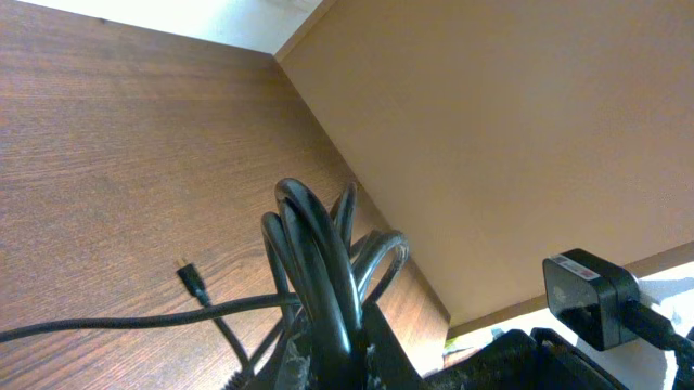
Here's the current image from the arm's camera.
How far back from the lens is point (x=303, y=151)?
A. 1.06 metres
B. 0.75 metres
B
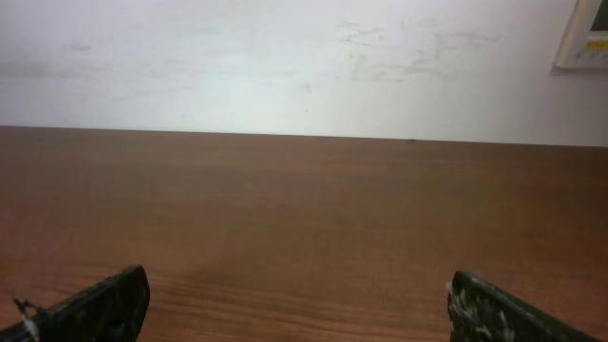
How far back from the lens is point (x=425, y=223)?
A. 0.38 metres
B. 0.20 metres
A
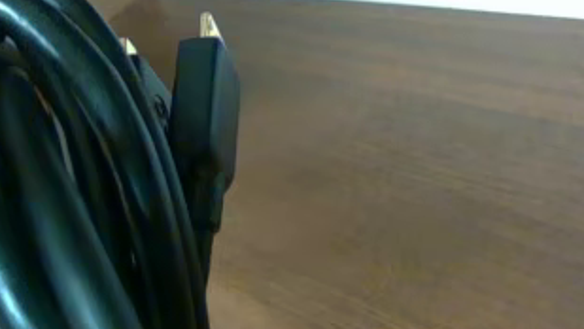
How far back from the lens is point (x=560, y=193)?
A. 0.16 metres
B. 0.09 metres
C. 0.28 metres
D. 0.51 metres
D
